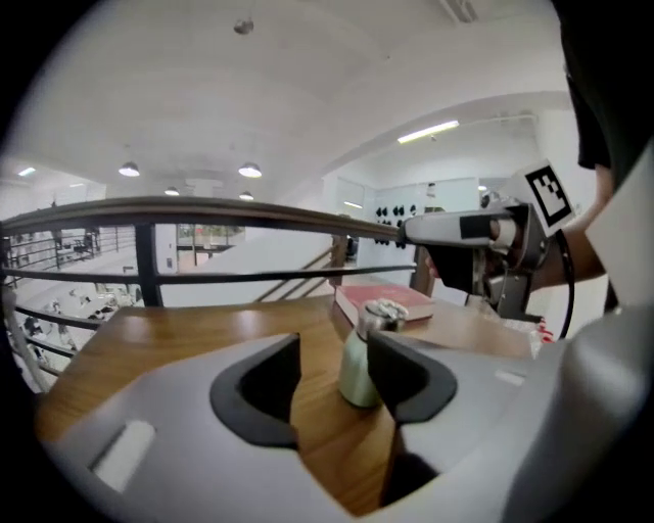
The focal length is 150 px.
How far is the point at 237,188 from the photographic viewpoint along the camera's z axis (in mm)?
4853

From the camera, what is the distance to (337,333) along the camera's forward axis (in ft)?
1.042

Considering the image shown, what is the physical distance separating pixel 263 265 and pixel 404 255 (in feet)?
10.128

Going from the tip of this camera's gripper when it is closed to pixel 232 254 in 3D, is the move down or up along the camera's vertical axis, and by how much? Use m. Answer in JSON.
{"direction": "up", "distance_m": 0.125}

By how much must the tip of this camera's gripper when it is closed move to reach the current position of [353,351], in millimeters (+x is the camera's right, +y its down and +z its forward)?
(17, 51, 50)

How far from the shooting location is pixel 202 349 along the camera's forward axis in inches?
7.88

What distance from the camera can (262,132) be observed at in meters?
2.884

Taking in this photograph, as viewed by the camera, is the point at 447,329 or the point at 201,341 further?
the point at 447,329

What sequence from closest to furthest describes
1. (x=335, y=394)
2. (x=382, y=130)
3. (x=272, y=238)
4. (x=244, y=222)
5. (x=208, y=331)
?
(x=335, y=394) < (x=208, y=331) < (x=244, y=222) < (x=382, y=130) < (x=272, y=238)

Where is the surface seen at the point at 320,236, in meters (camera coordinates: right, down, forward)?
(-0.168, -0.379, 2.380)

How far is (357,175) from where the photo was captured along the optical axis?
3.621 m

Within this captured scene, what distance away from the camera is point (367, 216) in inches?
160.85

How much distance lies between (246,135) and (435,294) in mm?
5785

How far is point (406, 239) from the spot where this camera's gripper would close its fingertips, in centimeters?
10.9

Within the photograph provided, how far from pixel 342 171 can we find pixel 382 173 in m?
1.175

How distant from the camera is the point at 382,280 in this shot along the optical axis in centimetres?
383.0

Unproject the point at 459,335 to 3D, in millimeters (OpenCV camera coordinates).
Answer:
(329, 193, 305)

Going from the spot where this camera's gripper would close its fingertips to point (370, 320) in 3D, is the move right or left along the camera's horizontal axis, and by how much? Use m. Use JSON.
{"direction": "right", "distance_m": 0.032}

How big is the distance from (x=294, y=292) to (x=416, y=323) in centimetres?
193.1

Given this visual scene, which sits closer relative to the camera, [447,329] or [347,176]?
[447,329]

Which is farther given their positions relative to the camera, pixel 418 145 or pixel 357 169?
pixel 357 169

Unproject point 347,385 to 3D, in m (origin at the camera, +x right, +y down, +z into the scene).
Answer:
(0.021, 0.157, 0.161)

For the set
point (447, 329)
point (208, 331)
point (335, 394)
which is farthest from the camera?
point (447, 329)

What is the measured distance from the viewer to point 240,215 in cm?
40.4

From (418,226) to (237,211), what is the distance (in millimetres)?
455

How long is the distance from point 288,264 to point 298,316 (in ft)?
6.007

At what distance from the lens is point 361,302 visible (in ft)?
1.222
